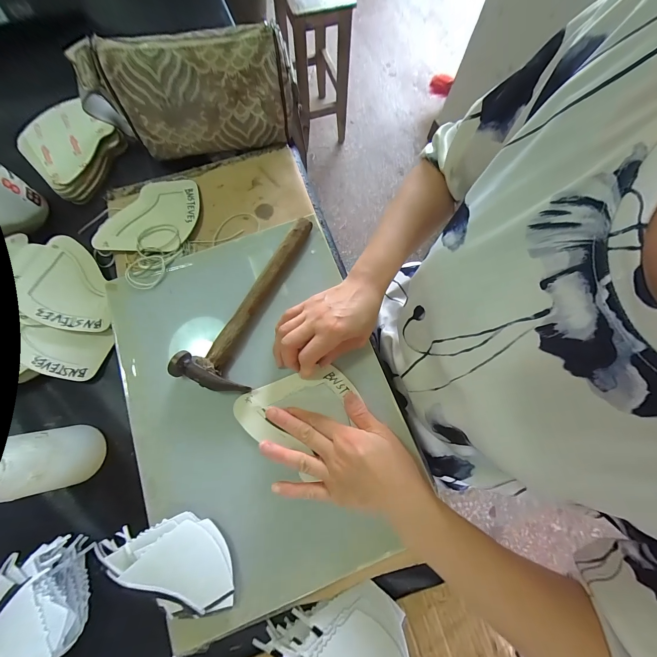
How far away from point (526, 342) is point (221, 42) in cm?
49.7

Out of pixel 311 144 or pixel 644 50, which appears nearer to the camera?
pixel 644 50

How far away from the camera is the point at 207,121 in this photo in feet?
1.342

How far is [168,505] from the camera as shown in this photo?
30.0 cm

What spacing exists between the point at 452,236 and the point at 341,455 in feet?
0.729

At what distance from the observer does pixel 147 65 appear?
35.7 centimetres

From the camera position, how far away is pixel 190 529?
284mm

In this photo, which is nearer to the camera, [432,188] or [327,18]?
[432,188]

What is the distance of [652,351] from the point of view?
14.4 centimetres

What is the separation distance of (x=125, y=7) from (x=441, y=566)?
119.9cm

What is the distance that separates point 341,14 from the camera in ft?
3.716

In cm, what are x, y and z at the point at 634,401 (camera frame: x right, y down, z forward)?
(16.0, 3.8, 15.0)

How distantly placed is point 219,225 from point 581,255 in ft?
1.356

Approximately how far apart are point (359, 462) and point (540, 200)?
25.0 centimetres

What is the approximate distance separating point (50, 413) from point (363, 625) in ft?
1.425

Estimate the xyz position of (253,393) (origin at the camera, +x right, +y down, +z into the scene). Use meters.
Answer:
(-0.085, 0.074, 0.327)

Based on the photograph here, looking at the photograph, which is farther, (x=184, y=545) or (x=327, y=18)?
(x=327, y=18)

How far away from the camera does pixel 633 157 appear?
5.85 inches

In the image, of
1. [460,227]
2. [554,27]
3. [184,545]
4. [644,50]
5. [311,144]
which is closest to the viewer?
[644,50]

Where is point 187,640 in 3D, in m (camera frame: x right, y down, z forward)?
(-0.131, 0.289, 0.265)

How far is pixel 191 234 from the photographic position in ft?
1.344

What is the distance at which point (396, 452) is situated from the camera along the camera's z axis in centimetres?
28.1

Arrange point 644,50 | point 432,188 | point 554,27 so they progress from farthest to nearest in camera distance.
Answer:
1. point 554,27
2. point 432,188
3. point 644,50
